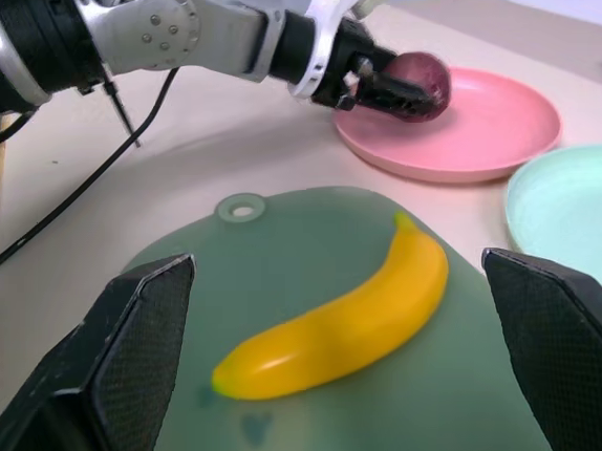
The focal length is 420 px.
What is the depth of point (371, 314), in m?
0.194
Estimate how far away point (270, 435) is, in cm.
18.1
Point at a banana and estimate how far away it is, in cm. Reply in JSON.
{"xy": [340, 337], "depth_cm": 18.7}
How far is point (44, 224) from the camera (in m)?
0.307
